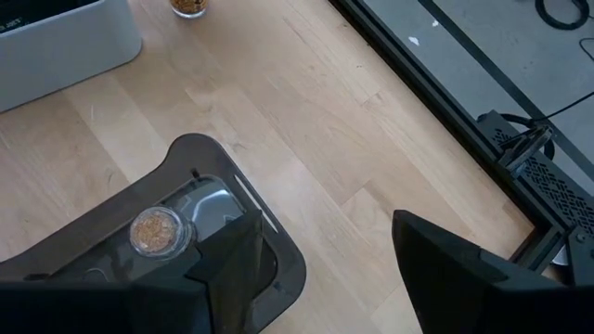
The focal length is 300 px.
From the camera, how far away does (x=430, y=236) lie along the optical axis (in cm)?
8.1

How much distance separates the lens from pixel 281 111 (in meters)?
0.32

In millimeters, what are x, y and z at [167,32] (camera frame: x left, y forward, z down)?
(142, 322, -147)

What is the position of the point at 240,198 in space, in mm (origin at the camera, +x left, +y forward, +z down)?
(53, 274, 26)

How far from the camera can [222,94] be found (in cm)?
31.3

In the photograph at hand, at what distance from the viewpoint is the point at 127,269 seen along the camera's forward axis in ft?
0.83

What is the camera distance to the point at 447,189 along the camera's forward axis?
32.1 cm

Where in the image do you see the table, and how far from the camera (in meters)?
[427, 130], 0.337 meters

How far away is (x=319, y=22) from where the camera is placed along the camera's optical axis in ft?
1.16

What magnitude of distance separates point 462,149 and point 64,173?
1.320ft

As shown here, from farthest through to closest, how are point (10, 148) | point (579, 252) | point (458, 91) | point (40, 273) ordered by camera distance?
point (458, 91) > point (579, 252) > point (10, 148) > point (40, 273)

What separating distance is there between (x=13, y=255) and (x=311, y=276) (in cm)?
25.2

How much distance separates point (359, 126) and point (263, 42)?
143mm

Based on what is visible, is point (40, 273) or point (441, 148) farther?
point (441, 148)

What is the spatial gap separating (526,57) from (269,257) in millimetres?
1879

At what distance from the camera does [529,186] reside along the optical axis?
31.1 centimetres

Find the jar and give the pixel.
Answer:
(188, 7)

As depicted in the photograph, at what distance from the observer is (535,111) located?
57.43 inches

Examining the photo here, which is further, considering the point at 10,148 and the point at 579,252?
the point at 579,252
